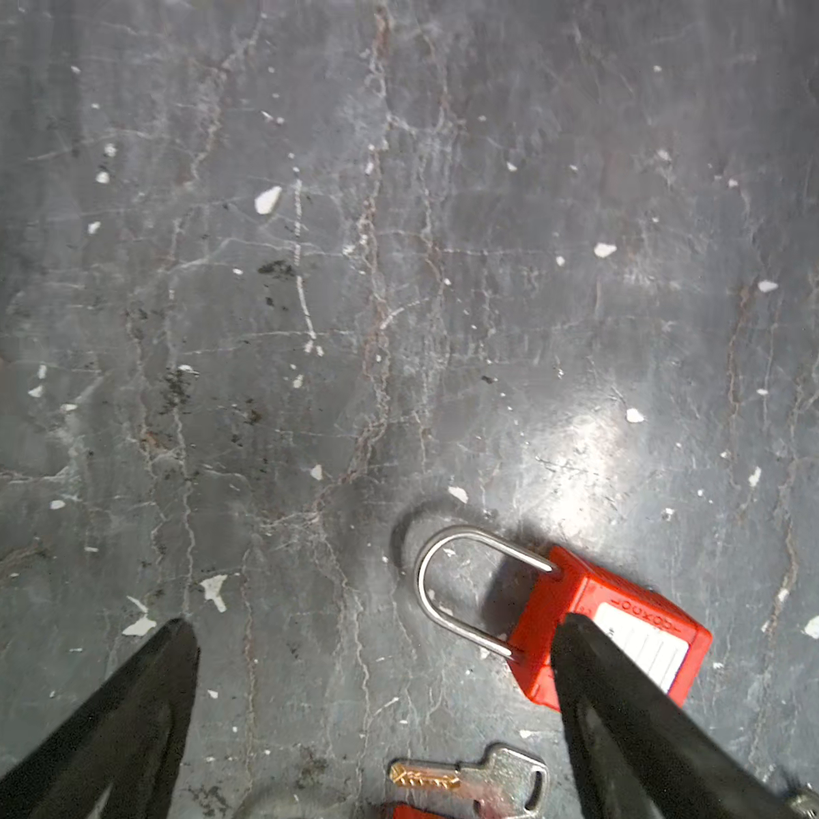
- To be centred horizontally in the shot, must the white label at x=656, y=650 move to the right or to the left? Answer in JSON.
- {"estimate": "left"}
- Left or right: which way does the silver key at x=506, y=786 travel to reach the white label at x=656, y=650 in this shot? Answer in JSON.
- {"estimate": "right"}
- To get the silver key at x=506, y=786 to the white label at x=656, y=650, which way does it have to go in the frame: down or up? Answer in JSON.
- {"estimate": "up"}
